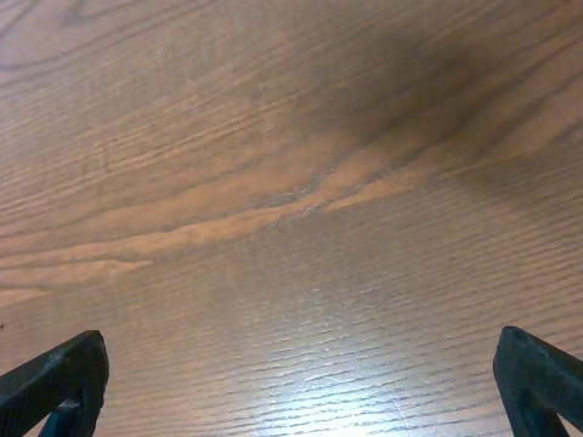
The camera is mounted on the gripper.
**Question:** For my depth test, please say which of the spot at [451, 329] and the spot at [147, 131] is the farther object.
**Answer:** spot at [147, 131]

**Question:** Could you check if the spot at [61, 189] is closer to the camera than 180 millimetres? True or false?
**Answer:** false

**Question:** I'm trying to tell which is farther from the camera, the spot at [446, 282] or the spot at [95, 350].
**Answer:** spot at [446, 282]

**Question:** Is the spot at [473, 135] more than 600 millimetres from where the picture was taken? True or false?
**Answer:** false

